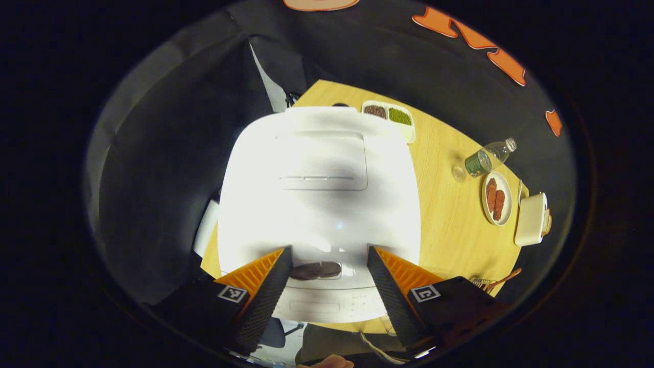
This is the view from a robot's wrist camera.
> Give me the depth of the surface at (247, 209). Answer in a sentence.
Seen from the camera, the surface at (247, 209) lies at a depth of 15.7 cm.
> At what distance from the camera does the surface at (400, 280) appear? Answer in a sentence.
The picture puts the surface at (400, 280) at a depth of 8.3 cm.
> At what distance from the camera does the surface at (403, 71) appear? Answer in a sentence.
Looking through the camera, the surface at (403, 71) is about 34.0 cm away.
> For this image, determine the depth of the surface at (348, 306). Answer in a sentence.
In camera coordinates, the surface at (348, 306) has a depth of 12.6 cm.
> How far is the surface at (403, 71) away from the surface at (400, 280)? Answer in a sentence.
The actual distance between the surface at (403, 71) and the surface at (400, 280) is close to 56.2 cm.
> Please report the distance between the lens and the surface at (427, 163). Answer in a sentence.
In camera coordinates, the surface at (427, 163) has a depth of 38.0 cm.
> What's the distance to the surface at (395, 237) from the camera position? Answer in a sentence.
The surface at (395, 237) lies at roughly 14.9 cm from the camera.
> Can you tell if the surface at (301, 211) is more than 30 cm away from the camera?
No.
